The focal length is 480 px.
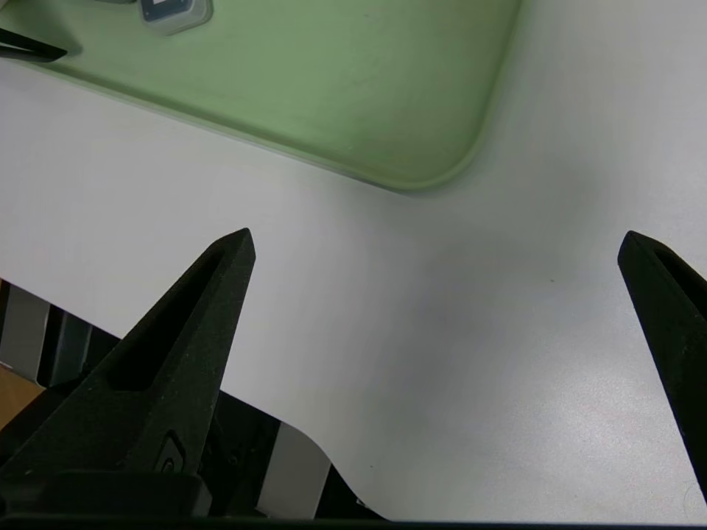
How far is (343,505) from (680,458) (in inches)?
9.45

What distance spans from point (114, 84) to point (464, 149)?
0.680 feet

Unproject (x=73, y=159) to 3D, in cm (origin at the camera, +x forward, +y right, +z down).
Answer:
(30.7, -17.1, -6.5)

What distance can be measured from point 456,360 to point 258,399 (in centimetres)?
11.6

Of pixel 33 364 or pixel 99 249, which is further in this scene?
pixel 33 364

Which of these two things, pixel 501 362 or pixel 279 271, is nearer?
pixel 501 362

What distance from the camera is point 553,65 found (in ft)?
0.647

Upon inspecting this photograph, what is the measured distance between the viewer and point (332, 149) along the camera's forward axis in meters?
0.239

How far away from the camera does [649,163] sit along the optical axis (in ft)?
0.612

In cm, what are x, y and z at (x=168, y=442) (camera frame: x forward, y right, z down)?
(7.8, -2.9, 2.8)

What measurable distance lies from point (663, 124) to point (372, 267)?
14.1cm

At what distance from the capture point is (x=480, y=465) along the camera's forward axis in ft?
0.742

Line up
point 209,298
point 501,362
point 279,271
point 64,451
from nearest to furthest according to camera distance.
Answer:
1. point 64,451
2. point 209,298
3. point 501,362
4. point 279,271

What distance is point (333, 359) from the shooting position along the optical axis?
0.826ft

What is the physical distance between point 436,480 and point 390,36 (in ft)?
0.711

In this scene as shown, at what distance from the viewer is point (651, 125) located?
185 mm

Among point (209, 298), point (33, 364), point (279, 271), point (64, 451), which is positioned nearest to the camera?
point (64, 451)

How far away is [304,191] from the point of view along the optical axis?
248 mm

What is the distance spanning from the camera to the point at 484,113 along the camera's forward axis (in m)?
0.209

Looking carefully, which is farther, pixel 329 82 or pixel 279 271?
pixel 279 271

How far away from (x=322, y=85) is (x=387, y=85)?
0.033 meters

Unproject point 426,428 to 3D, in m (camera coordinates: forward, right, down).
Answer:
(0.235, 0.036, 0.081)

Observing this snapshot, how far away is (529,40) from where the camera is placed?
0.200 meters
